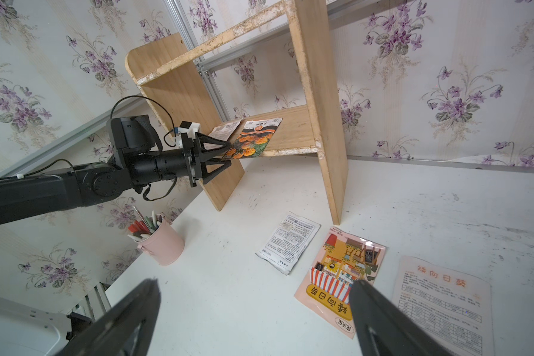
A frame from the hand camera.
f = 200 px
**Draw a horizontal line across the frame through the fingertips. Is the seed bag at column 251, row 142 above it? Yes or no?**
Yes.

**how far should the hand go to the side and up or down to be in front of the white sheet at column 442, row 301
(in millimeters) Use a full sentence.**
Relative to where the gripper currently aims, the white sheet at column 442, row 301 lies 300 millimeters to the right and 217 millimeters down.

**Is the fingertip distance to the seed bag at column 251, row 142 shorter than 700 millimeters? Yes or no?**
yes

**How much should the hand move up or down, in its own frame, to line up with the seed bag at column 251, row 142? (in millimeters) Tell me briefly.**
Shift 60 millimeters down.

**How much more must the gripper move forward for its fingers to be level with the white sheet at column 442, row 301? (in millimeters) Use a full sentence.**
Along the tool axis, the white sheet at column 442, row 301 sits beyond the tool tip by 139 millimeters.

